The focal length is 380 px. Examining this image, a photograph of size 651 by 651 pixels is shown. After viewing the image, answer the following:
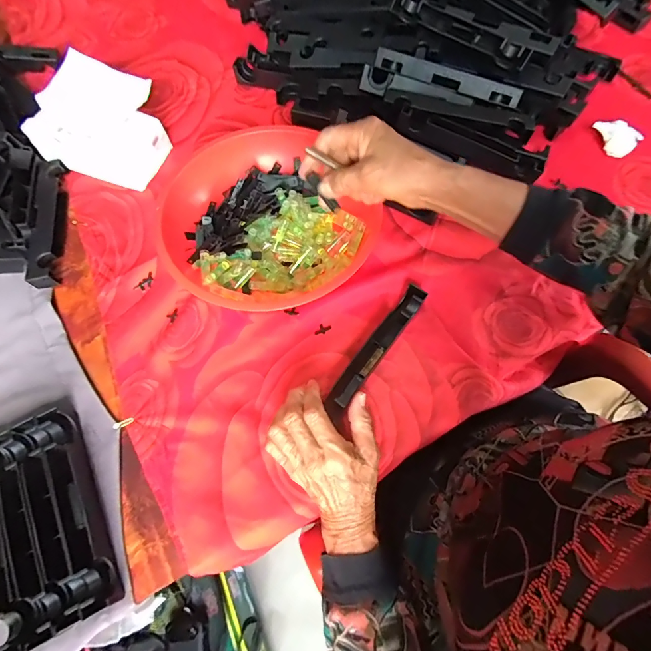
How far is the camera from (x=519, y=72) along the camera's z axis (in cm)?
50.4

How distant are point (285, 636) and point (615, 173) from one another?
105.8 centimetres

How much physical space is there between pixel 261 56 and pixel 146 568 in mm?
725

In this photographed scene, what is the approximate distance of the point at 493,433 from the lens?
1.445ft

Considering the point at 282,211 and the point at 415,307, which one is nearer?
the point at 415,307

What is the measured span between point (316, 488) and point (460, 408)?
0.585 feet

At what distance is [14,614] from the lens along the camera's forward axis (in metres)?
0.34

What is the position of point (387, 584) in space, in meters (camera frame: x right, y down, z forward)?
(0.054, 0.225, 0.329)

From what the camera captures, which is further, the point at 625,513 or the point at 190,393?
the point at 190,393

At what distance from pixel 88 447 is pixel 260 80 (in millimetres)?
587

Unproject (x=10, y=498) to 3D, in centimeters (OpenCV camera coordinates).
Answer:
(-30.7, 16.8, 36.8)

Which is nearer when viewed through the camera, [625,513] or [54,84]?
[625,513]

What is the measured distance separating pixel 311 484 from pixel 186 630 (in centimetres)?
60.1

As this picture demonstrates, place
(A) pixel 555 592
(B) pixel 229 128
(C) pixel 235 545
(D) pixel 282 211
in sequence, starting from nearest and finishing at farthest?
(A) pixel 555 592 → (C) pixel 235 545 → (D) pixel 282 211 → (B) pixel 229 128

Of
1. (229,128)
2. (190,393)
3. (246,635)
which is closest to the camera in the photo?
(190,393)

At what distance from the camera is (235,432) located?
0.41 meters

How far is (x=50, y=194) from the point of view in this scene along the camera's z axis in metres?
0.52

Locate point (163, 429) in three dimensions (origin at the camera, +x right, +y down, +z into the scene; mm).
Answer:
(-176, 112, 410)

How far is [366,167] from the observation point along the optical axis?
328 millimetres

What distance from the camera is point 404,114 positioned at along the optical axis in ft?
1.60

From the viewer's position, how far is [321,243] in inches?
18.26

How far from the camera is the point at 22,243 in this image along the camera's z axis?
1.586ft

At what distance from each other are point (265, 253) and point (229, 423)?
204 millimetres
